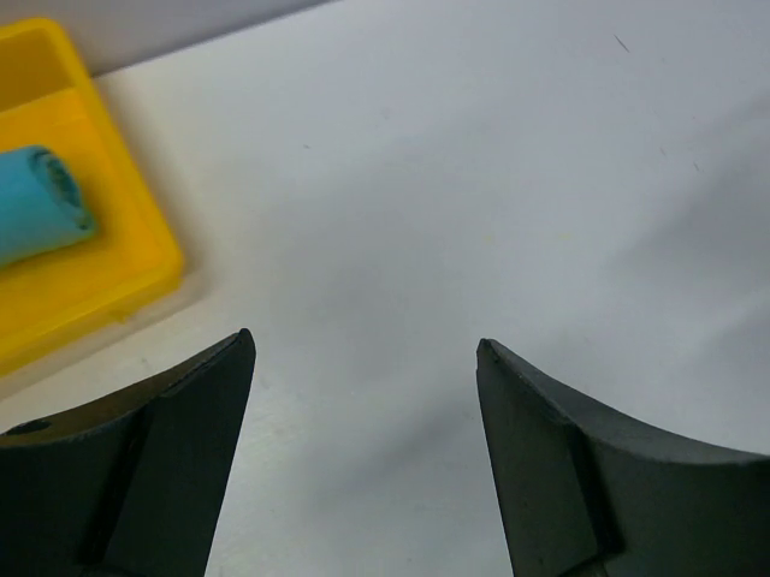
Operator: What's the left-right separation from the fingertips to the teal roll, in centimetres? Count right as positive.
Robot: -22.7
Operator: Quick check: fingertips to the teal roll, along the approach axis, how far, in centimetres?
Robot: 15.8
